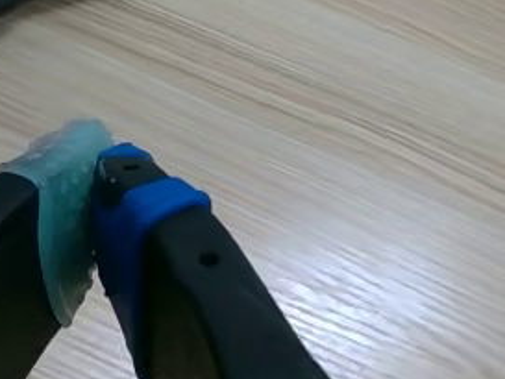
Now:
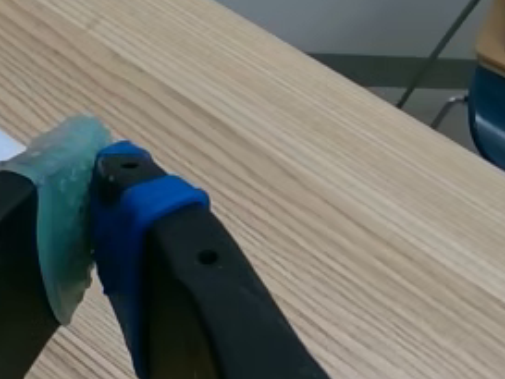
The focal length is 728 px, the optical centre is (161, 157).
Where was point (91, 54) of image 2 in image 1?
out of view
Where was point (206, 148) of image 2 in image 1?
out of view
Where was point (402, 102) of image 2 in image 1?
out of view
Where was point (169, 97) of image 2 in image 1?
out of view
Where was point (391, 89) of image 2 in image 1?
out of view
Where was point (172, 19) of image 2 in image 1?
out of view
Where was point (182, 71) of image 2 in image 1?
out of view
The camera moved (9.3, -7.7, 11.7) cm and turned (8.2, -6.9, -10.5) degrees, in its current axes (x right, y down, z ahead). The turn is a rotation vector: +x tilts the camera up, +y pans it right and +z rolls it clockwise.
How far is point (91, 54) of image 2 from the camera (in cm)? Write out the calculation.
In image 1: out of view, so can't triangulate
Depth by eye ≈ 35.7 cm
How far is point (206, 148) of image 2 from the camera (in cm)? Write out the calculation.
In image 1: out of view, so can't triangulate
Depth by eye ≈ 32.8 cm
